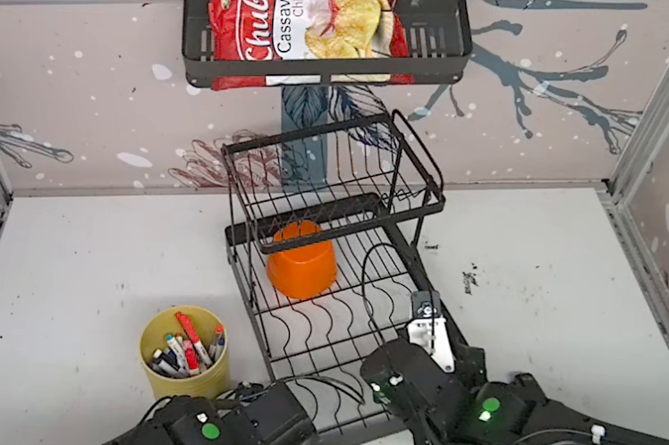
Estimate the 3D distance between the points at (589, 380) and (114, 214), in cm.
85.0
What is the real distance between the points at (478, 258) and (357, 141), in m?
0.307
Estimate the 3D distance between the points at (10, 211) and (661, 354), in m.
1.152
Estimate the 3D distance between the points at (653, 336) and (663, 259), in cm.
19.1
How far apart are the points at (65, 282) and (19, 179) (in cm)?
28.5
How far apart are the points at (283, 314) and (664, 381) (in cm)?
58.2
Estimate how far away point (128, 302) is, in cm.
107.4
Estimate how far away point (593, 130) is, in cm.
118.2
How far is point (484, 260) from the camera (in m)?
1.121
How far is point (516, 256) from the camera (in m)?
1.134
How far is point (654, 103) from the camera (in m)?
1.124
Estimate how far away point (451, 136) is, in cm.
120.2
